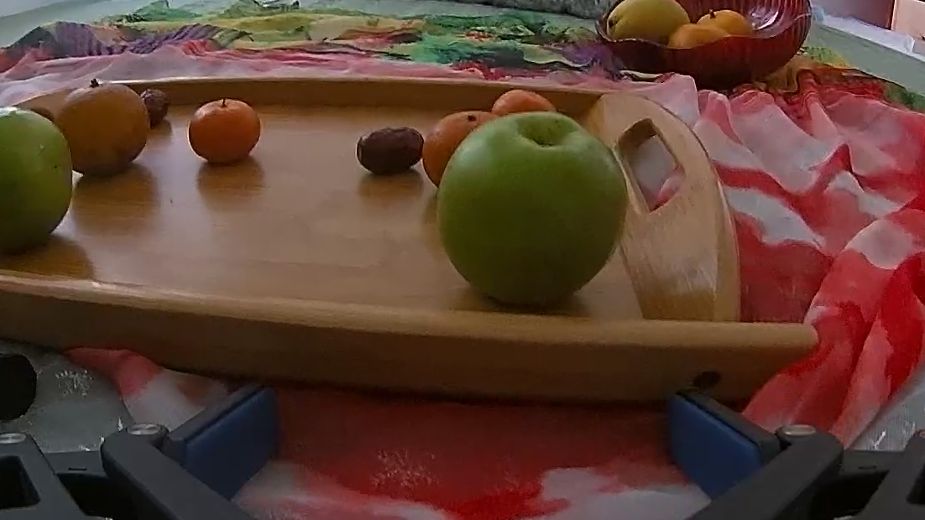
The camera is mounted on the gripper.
**Question:** What is the position of the green apple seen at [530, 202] in metres, measured from the camera along the axes x right, y down, z forward?
**Answer:** (0.016, -0.010, 0.169)

